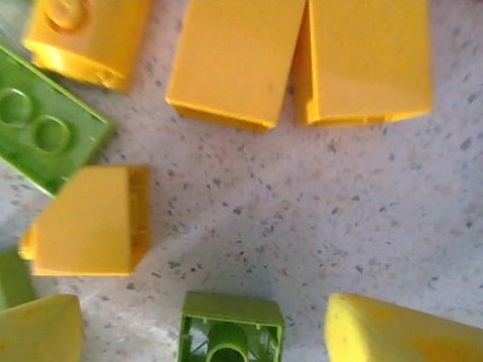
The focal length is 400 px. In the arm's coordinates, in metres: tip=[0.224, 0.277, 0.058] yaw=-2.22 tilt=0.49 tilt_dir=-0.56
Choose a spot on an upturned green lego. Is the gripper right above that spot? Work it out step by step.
Upturned green lego: at (228, 356)
Spot straight below the gripper: (209, 268)
Gap right in the image ≈ 0.006 m
Gap up in the image ≈ -0.027 m
Image right, in the arm's axes = (cos(yaw), sin(yaw)) = (cos(-2.22), sin(-2.22)) = (-0.605, -0.797)
Image up, in the arm's axes = (-sin(yaw), cos(yaw)) = (0.797, -0.605)
Move = gap right * image right + gap up * image up = 0.006 * (-0.605, -0.797) + (-0.027) * (0.797, -0.605) = (-0.025, 0.012) m
Target = tip + move = (0.224, 0.277) + (-0.025, 0.012) = (0.199, 0.289) m
Length of the move = sqrt((-0.025)^2 + 0.012^2) = 0.028 m
Lined up (within 0.02 m)? 0.028 >= 0.02, so no
